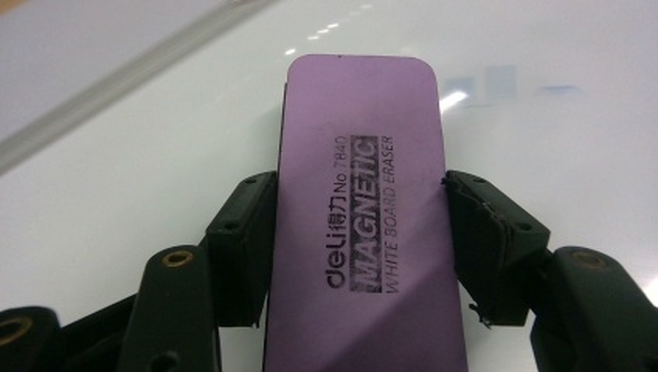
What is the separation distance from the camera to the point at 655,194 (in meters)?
0.119

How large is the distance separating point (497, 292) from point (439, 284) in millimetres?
13

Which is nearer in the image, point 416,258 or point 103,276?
point 416,258

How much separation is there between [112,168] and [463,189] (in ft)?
0.489

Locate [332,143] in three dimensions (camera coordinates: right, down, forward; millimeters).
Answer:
(1, -12, 94)

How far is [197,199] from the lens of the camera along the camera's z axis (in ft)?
0.465

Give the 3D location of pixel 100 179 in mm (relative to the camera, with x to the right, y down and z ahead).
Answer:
(-104, -3, 151)

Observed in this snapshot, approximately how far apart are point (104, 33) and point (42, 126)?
6.7cm

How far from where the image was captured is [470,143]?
135mm

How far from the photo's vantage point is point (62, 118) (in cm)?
16.6

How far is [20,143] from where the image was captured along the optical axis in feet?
0.536

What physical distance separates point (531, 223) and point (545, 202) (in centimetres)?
6.7

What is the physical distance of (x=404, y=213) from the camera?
0.284 feet

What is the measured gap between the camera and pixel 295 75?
103 mm

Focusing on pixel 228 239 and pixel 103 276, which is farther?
pixel 103 276

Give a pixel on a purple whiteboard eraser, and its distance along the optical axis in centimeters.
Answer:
(365, 217), 8.6 centimeters

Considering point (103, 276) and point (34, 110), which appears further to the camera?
point (34, 110)

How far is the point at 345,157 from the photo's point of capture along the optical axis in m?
0.092
